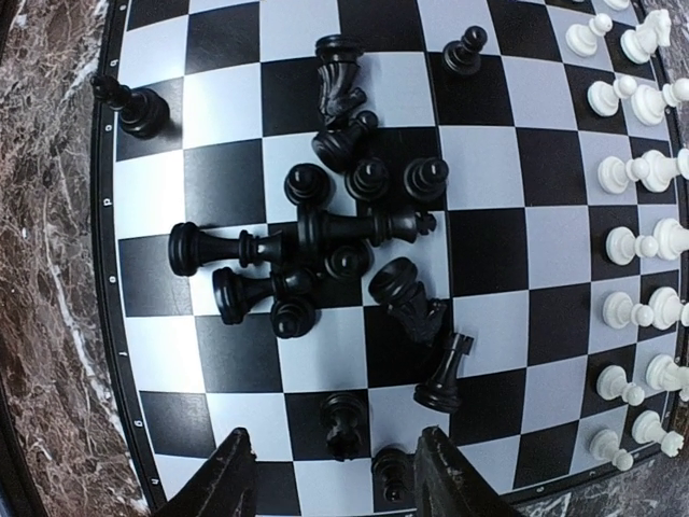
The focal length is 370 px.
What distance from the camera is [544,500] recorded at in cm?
13.4

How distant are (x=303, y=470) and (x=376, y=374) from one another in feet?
0.171

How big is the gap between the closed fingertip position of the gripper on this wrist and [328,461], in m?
0.049

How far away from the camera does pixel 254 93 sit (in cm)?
12.7

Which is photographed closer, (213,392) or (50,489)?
(213,392)

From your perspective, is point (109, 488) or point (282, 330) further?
point (109, 488)

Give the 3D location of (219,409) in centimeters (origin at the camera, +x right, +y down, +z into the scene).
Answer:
(-4.6, 5.9, 13.3)

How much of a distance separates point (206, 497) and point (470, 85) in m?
0.153

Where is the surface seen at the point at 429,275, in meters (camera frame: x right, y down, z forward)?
(0.034, 0.006, 0.129)

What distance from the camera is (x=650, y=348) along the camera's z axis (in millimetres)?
128

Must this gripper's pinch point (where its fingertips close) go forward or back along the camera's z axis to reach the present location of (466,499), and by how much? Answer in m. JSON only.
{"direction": "back", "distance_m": 0.035}

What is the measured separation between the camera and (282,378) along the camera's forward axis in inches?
5.18

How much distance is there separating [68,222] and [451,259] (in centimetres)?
17.4

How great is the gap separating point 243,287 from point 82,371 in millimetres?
115

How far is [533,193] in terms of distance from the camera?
126 millimetres

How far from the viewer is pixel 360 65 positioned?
125mm

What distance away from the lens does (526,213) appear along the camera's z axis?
0.416 ft

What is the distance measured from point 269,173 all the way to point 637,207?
158 mm

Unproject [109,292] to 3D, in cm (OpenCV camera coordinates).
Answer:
(-9.2, 1.3, 13.2)

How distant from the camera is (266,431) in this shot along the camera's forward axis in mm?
133

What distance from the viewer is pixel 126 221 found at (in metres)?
0.130

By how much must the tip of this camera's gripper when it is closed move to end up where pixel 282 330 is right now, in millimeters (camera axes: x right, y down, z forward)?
(-18, -28, 27)

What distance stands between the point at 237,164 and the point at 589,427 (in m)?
0.190

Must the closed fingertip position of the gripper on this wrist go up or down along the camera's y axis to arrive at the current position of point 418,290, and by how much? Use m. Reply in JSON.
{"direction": "up", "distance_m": 0.042}
